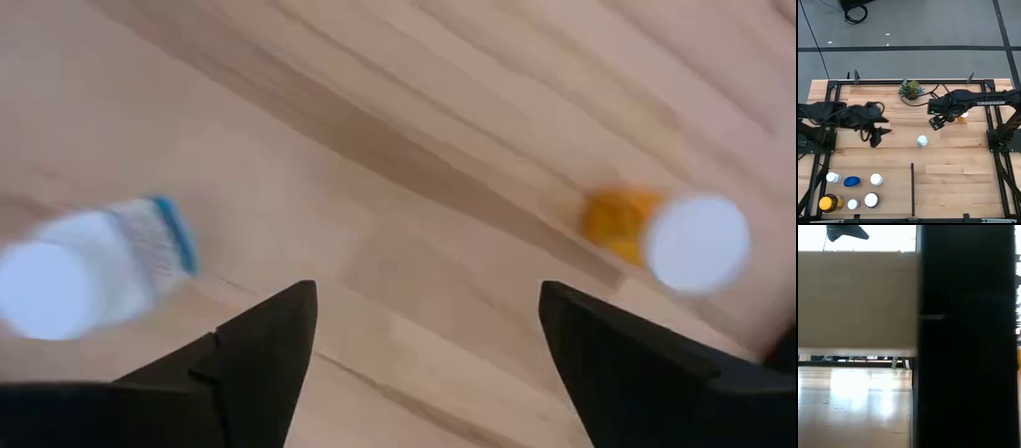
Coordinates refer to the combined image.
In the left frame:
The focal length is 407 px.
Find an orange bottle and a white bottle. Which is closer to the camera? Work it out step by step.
Orange bottle: at (666, 234), depth ≈ 17.9 cm
White bottle: at (90, 267), depth ≈ 14.9 cm
Compare the depths: 14.9 < 17.9
Closer: white bottle
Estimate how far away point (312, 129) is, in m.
0.226
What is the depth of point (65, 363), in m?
0.244
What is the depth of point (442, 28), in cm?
21.9
